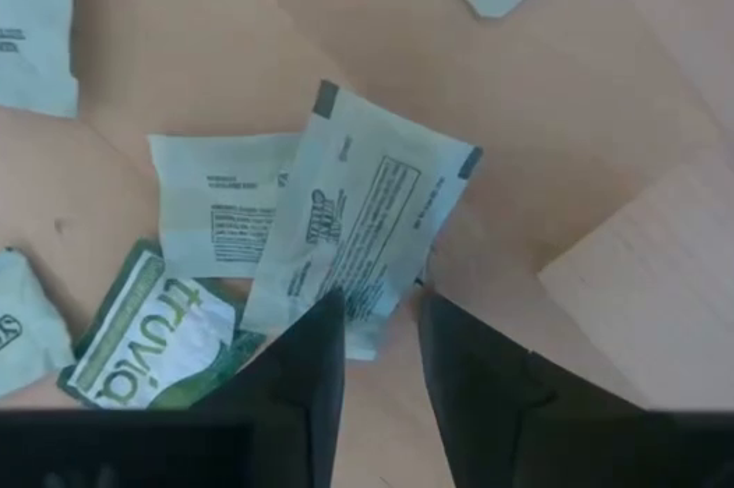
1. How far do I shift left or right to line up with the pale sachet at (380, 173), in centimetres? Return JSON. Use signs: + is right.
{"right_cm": -0.3}
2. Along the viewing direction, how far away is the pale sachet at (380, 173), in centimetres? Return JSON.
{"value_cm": 9.2}
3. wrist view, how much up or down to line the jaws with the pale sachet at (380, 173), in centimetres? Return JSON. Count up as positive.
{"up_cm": 3.6}
